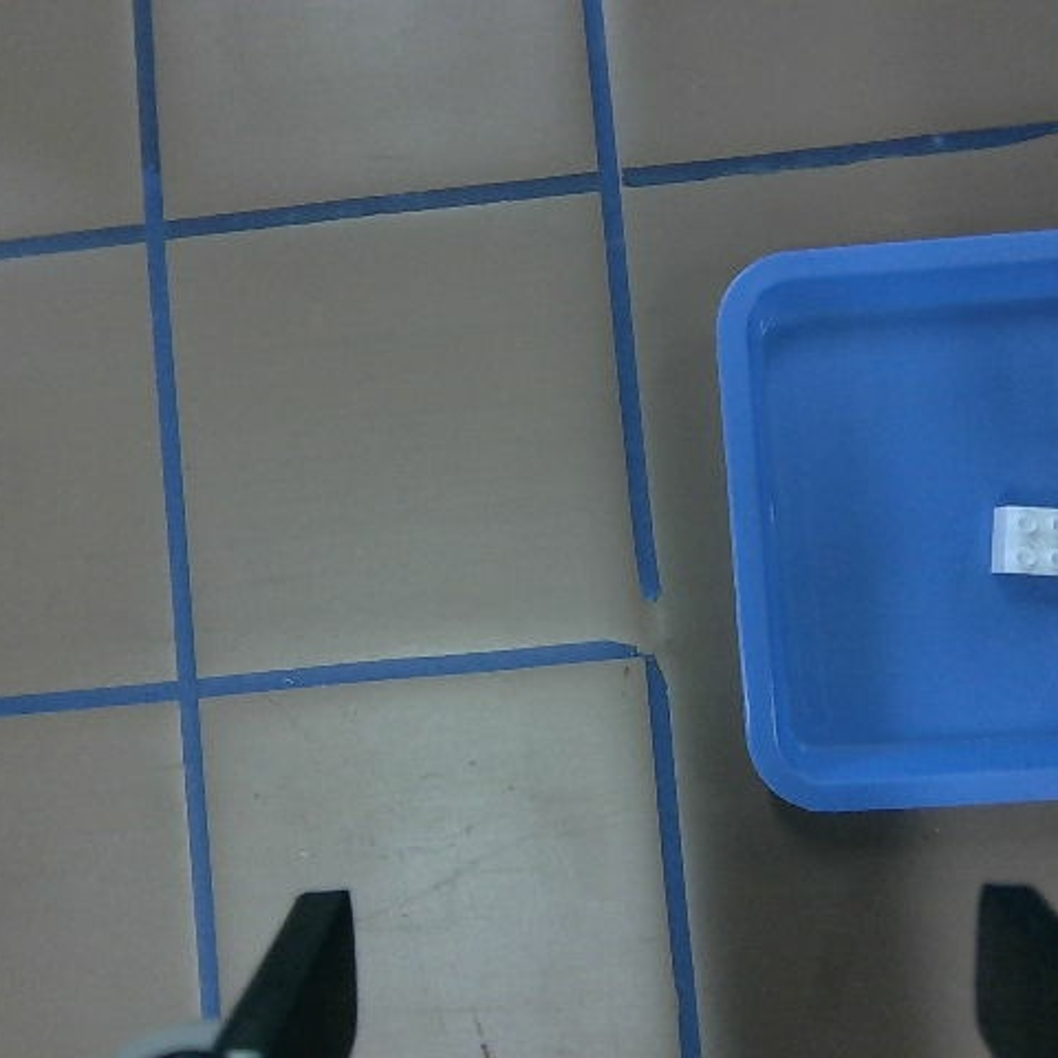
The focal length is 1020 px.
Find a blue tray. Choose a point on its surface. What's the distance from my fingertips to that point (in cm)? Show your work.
Where the fingertips would meet: at (671, 898), depth ≈ 16.0 cm
Blue tray: at (918, 386), depth ≈ 51.2 cm
Ahead = object depth - fingertip depth = 51.2 - 16.0 = 35.2 cm
Right of the fingertips ≈ 15.0 cm
Down from the fingertips ≈ -12.9 cm
Straight-line distance = √(ahead² + right² + down²) = √(35.2² + 15.0² + (-12.9)²) = 40.4 cm
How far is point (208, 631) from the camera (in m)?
0.527
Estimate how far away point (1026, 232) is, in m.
0.512
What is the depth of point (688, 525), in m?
0.515
